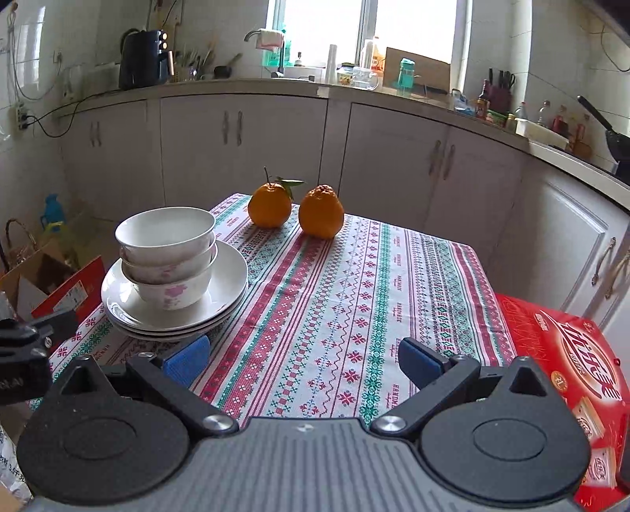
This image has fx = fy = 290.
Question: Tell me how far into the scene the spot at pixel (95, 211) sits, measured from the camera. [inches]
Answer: 56.8 inches

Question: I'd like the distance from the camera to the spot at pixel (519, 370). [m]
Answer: 0.071 meters

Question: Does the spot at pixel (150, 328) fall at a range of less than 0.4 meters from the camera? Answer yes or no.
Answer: Yes

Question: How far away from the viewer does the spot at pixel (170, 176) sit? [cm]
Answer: 124.3 centimeters

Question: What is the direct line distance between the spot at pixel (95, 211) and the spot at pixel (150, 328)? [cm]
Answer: 169.6 centimeters

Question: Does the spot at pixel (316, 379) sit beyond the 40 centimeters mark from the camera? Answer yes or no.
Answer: No

